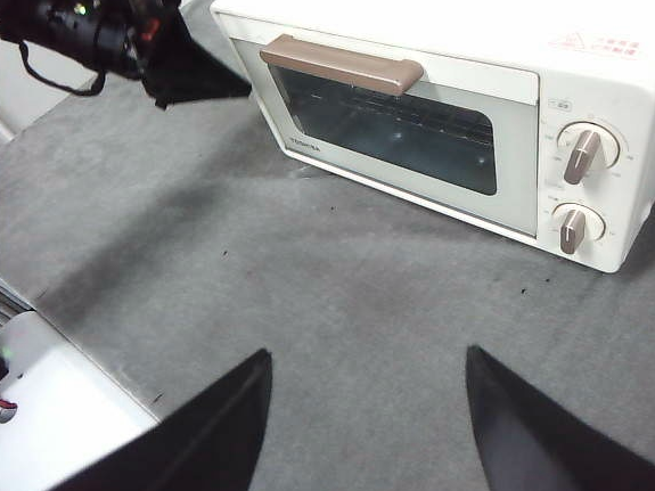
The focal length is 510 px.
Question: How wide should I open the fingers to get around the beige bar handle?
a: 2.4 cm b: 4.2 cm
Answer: a

